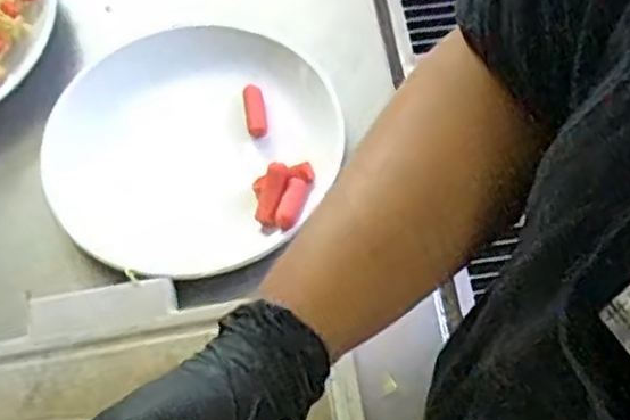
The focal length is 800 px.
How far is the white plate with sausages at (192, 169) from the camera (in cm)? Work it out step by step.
Opposite edges: (39, 153), (345, 153)
Real size ≈ 24.2 cm
Size in pixels = 345 − 39 = 306 px
Depth = focal length × real size / size in pixels = 800 × 24.2 / 306 = 63.3 cm
